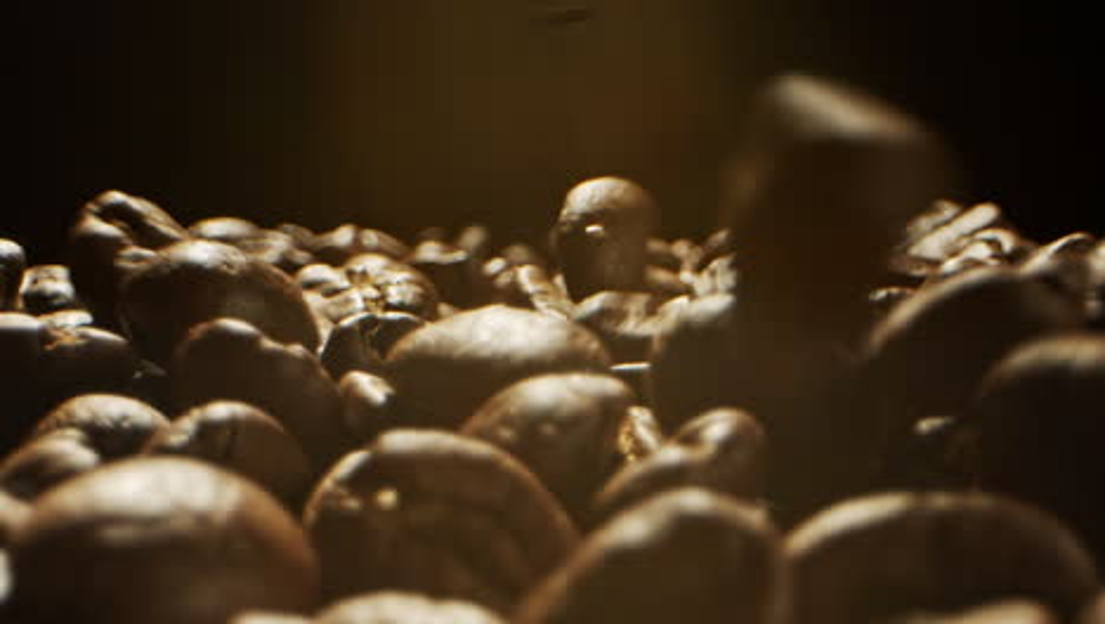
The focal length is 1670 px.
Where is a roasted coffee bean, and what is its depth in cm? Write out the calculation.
Position in the image: (435, 521)
Endpoints: (308, 511), (574, 533)
Span in pixels = sqrt((574 - 308)**2 + (533 - 511)**2) = 267 px
Actual span ~ 1.1 cm
Distance = focal length * actual span / span in pixels = 1670 * 1.1 / 267 = 6.9 cm
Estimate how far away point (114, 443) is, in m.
0.07
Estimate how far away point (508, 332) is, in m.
0.08
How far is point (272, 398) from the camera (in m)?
0.08
